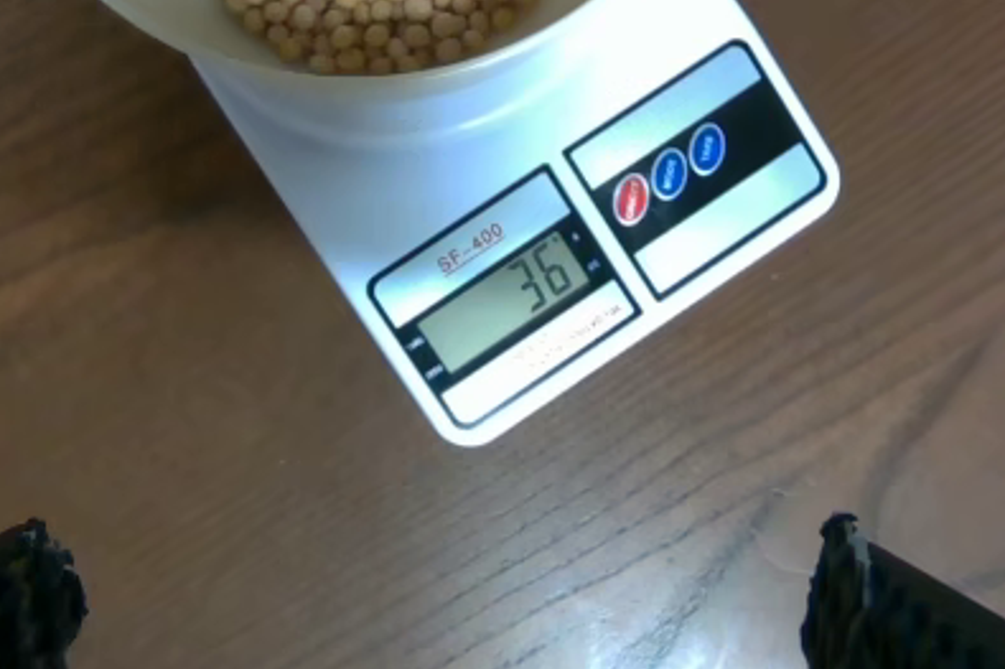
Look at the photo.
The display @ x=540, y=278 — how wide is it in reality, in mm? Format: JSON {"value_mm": 19}
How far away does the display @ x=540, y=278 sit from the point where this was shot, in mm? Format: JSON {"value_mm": 253}
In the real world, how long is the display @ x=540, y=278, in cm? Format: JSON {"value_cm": 5.1}
